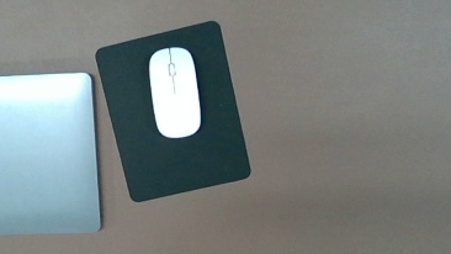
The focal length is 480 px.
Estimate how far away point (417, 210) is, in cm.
63.3
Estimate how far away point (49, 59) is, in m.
0.619
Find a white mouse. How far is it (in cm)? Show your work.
Pixel: (170, 68)
Endpoints: (169, 49), (180, 137)
Apparent size = sqrt((180 - 169)^2 + (137 - 49)^2) = 89 px
True size ≈ 11.1 cm
Distance from the camera = focal length * true size / apparent size = 480 * 11.1 / 89 = 59.9 cm
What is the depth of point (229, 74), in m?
0.615
